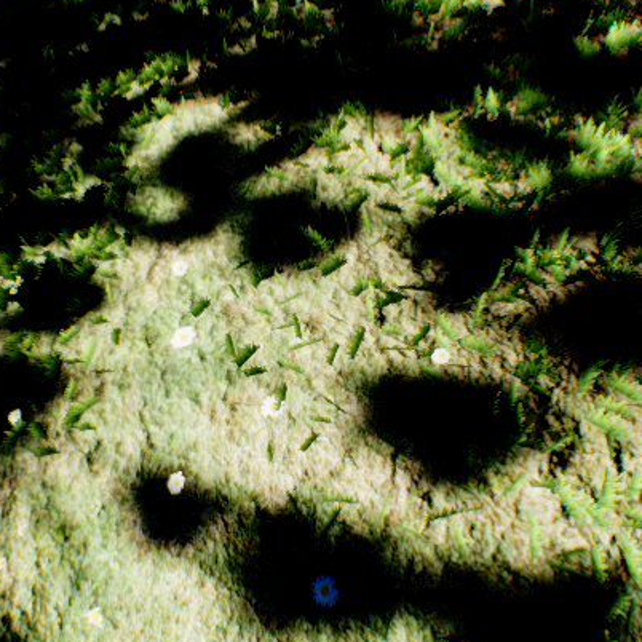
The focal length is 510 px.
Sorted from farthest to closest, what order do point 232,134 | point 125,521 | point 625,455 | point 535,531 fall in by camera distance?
point 232,134
point 125,521
point 625,455
point 535,531

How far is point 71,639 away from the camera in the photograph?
150 centimetres

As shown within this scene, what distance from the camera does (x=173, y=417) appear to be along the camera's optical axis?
172 centimetres

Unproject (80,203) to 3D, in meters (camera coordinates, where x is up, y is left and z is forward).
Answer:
(0.55, 1.13, 2.26)

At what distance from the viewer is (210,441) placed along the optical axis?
1666 mm

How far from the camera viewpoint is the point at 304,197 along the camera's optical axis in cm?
199

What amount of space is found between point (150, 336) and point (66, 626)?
98cm

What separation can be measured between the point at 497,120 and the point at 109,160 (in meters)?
1.63

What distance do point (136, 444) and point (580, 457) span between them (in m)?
1.36

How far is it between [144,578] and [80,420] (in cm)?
60

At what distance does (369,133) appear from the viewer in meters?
2.00

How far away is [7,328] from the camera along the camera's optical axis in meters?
1.98

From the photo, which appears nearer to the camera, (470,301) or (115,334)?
(470,301)

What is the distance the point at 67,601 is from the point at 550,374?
164cm

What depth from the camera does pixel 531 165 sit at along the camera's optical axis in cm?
182

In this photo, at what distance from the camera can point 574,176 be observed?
181 centimetres

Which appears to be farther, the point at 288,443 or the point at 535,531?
the point at 288,443

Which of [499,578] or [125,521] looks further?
[125,521]

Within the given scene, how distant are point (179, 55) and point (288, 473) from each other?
2059mm

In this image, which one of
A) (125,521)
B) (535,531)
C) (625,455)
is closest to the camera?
(535,531)

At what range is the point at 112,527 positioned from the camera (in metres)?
1.61

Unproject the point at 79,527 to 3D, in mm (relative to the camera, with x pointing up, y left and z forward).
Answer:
(-696, 817, 1631)

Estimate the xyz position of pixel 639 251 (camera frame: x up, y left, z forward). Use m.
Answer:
(0.20, -0.91, 1.61)
